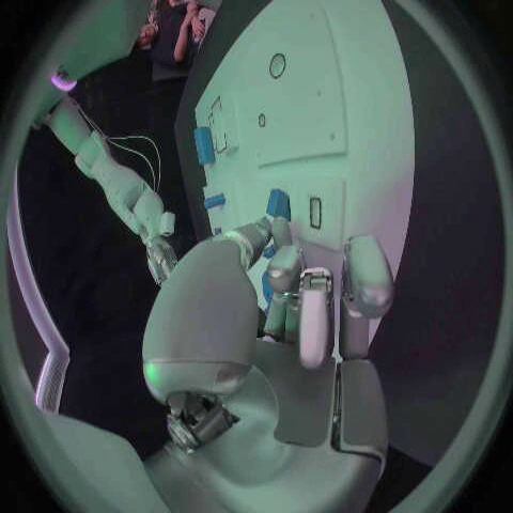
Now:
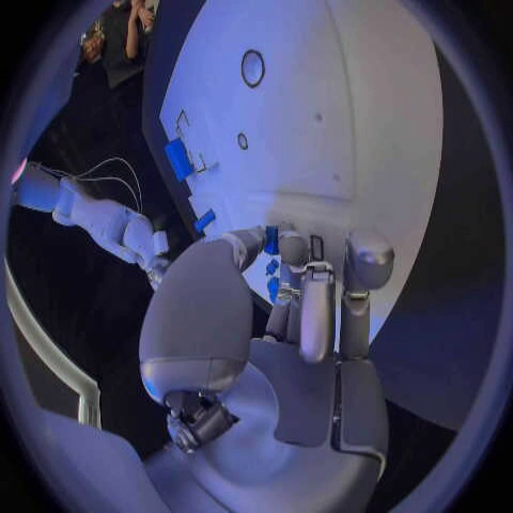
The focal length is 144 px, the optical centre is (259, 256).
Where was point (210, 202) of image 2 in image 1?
[222, 187]
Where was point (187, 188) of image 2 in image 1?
[203, 177]
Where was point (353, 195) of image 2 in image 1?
[346, 150]
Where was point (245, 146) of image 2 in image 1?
[263, 125]
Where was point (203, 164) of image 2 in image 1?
[225, 143]
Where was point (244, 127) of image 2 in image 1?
[265, 109]
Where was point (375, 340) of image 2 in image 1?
[374, 338]
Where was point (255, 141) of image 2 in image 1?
[272, 119]
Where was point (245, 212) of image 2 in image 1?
[253, 190]
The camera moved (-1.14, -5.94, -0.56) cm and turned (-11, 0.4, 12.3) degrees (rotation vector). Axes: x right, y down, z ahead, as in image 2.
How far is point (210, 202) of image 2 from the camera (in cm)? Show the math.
Same point in image 1: (222, 187)
Lens distortion: too large to triangulate
Estimated depth ≈ 24.3 cm
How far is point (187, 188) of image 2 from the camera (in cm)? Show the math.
Same point in image 1: (203, 177)
Lens distortion: too large to triangulate
Estimated depth ≈ 32.6 cm
